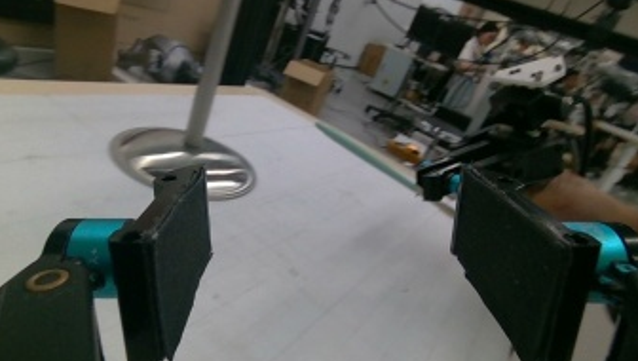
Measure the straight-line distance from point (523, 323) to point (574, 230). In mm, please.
About 20 mm

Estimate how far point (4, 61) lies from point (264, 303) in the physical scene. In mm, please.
About 1099 mm

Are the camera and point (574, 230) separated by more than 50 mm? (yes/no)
Yes

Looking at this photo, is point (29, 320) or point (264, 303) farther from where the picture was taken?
Point (264, 303)

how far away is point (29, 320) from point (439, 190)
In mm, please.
About 317 mm

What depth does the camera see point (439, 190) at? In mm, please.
About 341 mm

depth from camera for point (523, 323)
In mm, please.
About 79 mm

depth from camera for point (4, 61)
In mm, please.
About 979 mm

